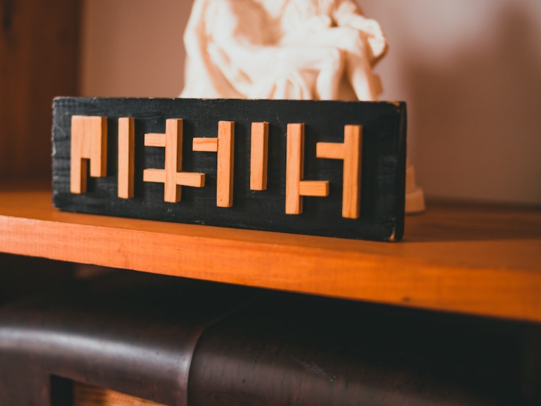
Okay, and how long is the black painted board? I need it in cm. Best guess, 21.2 cm.
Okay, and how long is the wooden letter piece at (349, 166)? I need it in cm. Best guess, 5.3 cm.
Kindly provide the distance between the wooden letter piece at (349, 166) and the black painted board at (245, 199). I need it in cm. It's about 7.0 cm.
